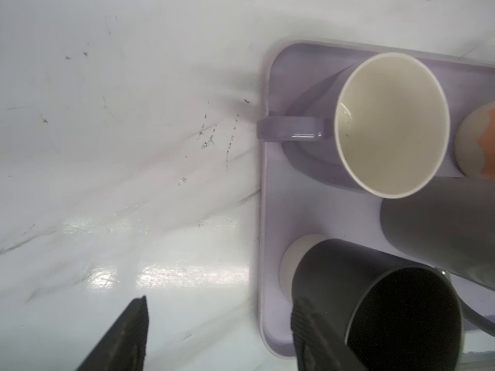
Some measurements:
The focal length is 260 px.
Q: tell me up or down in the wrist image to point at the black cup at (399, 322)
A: down
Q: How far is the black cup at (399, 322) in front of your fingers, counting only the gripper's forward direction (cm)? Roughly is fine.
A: 6
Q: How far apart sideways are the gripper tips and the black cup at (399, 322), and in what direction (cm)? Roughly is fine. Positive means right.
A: 13
